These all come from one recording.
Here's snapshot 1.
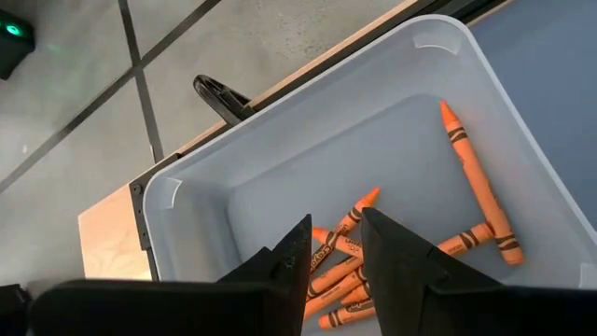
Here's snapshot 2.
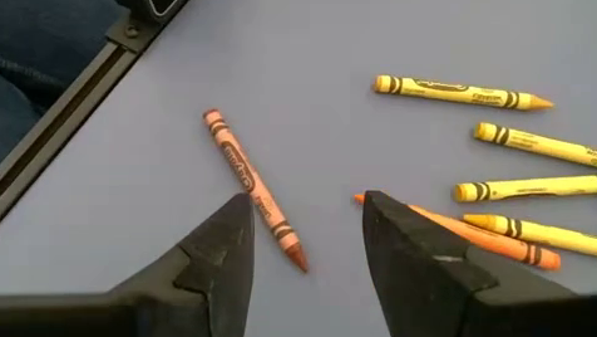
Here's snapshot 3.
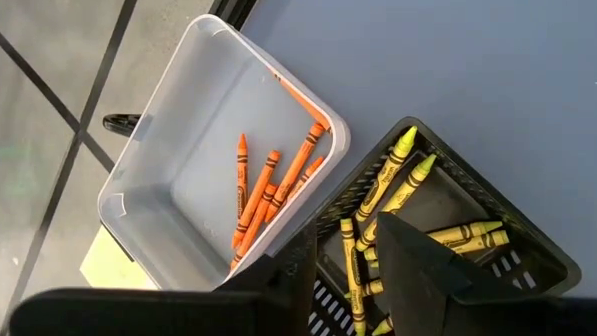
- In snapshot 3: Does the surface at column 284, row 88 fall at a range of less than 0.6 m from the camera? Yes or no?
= yes
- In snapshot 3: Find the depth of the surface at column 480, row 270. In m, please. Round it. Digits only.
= 0.07
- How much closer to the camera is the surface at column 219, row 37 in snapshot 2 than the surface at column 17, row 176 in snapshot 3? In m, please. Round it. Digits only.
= 1.88
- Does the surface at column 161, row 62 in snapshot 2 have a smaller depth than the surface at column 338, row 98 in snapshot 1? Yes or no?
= no
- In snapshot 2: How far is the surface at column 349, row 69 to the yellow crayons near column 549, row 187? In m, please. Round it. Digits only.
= 0.11
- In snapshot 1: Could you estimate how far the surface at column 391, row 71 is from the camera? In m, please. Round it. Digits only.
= 0.15
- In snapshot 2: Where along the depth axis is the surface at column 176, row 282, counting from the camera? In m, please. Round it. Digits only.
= 0.06
